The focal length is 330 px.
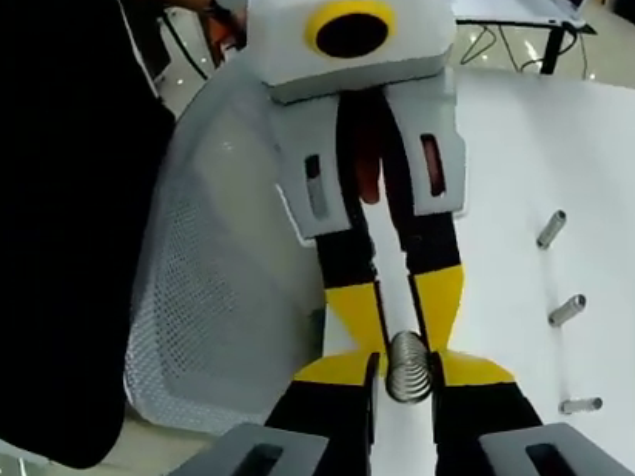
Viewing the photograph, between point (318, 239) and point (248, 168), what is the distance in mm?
226

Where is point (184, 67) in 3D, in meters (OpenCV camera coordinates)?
(-1.258, -1.417, 2.416)

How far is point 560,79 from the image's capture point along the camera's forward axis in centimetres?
43.8

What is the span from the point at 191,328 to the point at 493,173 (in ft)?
1.22

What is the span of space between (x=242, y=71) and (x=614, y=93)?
2.223 ft

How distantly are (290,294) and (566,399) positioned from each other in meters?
0.29

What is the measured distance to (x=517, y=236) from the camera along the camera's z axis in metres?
0.31

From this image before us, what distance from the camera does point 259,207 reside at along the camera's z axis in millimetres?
337

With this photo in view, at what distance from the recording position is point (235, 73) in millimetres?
329

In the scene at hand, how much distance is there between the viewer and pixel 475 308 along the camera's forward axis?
0.28 meters

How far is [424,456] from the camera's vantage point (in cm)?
22.6

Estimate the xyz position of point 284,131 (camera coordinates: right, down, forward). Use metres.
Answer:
(-0.016, -0.045, 0.137)

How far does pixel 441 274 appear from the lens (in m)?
0.12

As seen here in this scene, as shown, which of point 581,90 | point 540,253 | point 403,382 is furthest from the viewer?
point 581,90

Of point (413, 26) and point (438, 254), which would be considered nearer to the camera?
point (413, 26)

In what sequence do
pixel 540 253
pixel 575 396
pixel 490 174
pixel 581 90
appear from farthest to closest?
pixel 581 90, pixel 490 174, pixel 540 253, pixel 575 396

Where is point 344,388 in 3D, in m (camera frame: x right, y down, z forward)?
(0.006, 0.042, 0.084)

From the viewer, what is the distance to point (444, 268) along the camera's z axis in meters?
0.12

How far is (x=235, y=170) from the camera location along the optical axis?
321mm

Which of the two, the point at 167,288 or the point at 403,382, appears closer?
the point at 403,382

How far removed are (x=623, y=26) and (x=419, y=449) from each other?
4.66 m

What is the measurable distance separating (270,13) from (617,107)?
0.66 meters

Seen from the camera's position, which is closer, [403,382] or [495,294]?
[403,382]
